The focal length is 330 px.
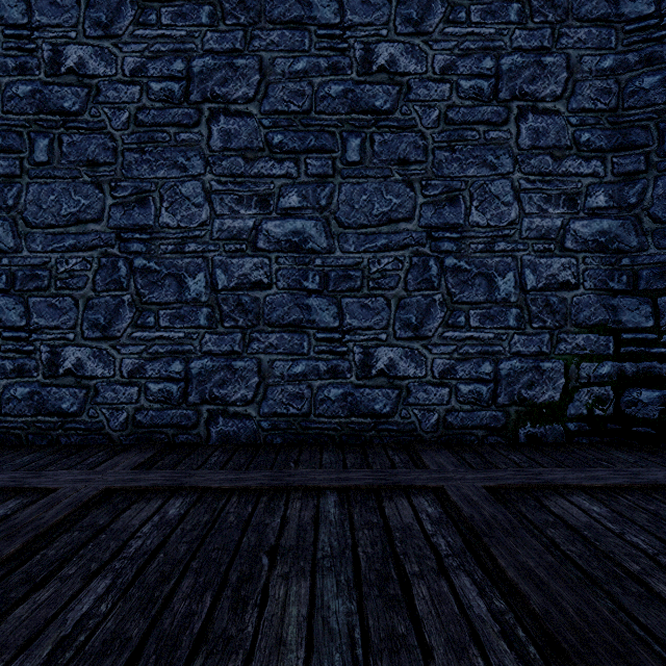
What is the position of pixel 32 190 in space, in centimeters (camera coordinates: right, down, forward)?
(-338, -160, 375)

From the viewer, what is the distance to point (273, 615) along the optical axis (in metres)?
1.48

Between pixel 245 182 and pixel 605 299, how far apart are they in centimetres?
433

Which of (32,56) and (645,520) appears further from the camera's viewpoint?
(32,56)

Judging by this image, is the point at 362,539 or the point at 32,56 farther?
the point at 32,56

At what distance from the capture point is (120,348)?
12.3 ft

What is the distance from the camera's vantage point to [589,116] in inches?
151

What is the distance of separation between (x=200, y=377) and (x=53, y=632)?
251 centimetres

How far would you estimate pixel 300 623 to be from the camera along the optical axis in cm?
144

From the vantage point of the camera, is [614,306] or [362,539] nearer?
[362,539]

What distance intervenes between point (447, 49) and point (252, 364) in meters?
4.23

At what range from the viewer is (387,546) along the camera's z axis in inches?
77.1

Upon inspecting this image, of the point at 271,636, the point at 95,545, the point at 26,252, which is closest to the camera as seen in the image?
the point at 271,636

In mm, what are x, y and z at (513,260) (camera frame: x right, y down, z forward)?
(2068, -828, 3814)

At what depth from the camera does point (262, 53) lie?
378 cm

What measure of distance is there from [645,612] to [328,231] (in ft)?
11.9

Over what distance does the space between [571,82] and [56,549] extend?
20.6 feet

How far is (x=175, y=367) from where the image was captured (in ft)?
12.4

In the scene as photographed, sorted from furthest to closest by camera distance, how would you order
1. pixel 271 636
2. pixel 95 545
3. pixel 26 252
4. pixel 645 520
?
pixel 26 252, pixel 645 520, pixel 95 545, pixel 271 636

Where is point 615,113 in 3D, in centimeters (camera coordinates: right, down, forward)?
(325, -252, 383)

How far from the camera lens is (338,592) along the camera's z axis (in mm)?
1612

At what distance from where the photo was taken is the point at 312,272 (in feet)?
12.4

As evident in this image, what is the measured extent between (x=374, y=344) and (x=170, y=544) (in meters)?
2.57
